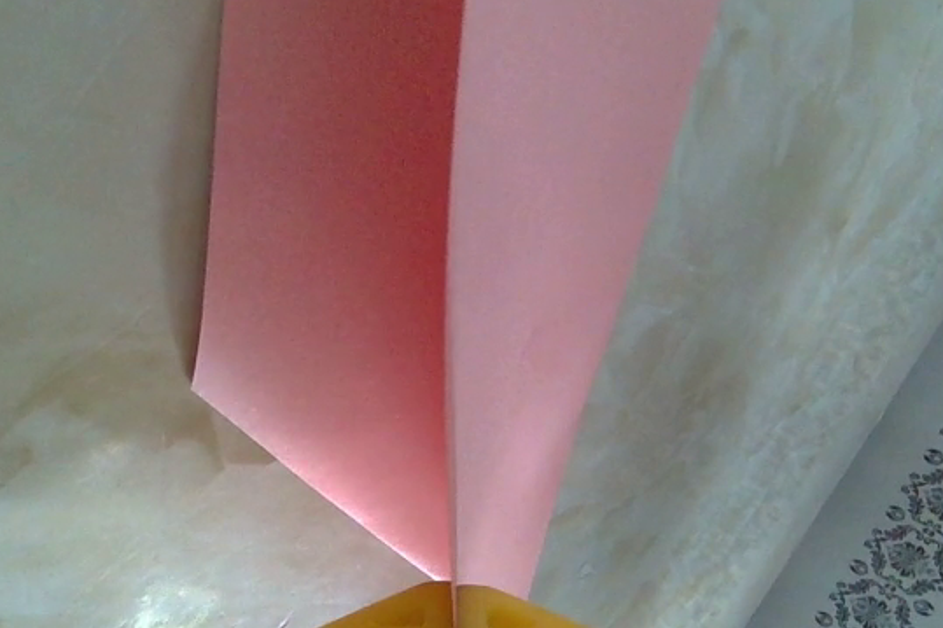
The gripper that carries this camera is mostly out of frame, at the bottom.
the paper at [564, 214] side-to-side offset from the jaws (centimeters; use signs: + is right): 1.9
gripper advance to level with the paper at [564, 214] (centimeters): 5.5
